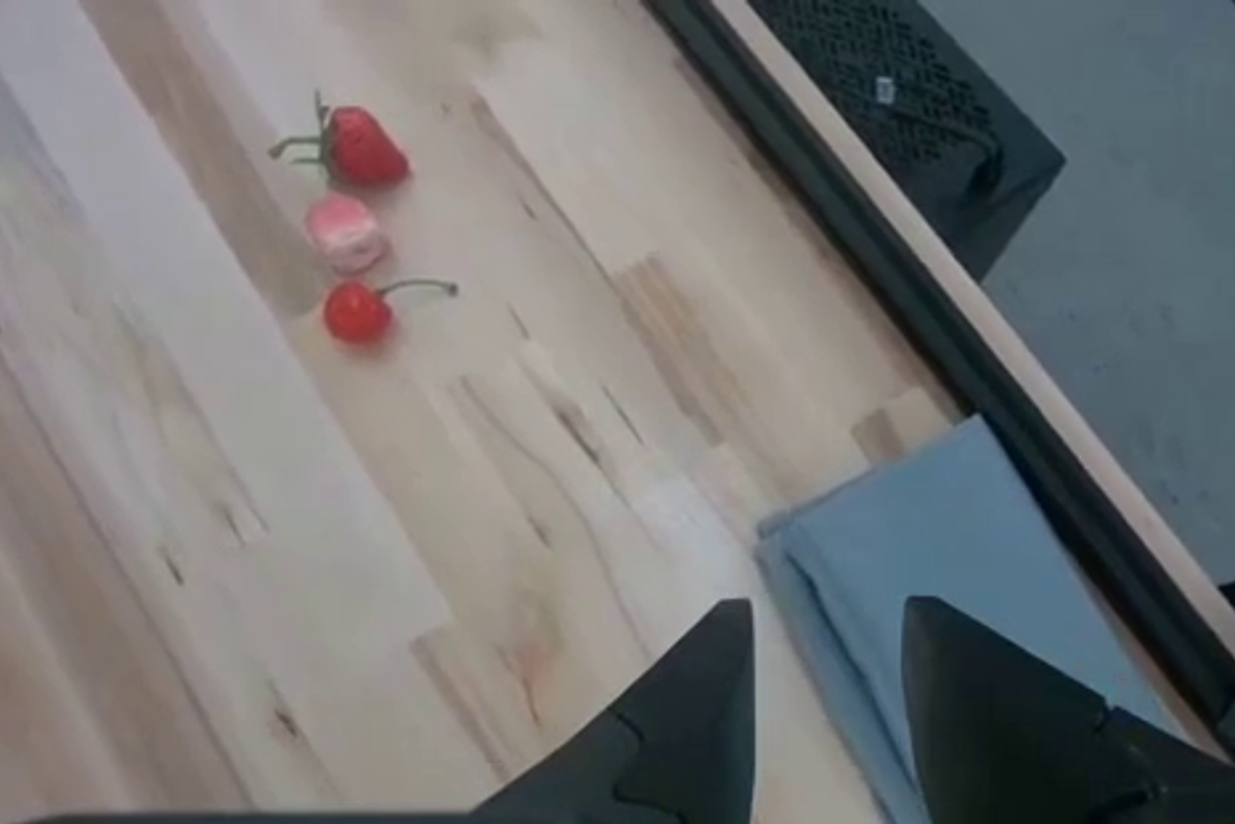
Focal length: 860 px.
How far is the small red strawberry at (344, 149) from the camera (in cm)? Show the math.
Actual size ≈ 3.3 cm
Edge pixels: (334, 179), (360, 106)
Size in pixels = √((360 − 334)² + (179 − 106)²) = 77 px
Distance from the camera = focal length × actual size ÷ size in pixels = 860 × 3.3 ÷ 77 = 36.9 cm
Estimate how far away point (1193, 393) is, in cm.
134.7
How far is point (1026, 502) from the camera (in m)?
0.36
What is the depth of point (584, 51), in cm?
41.7
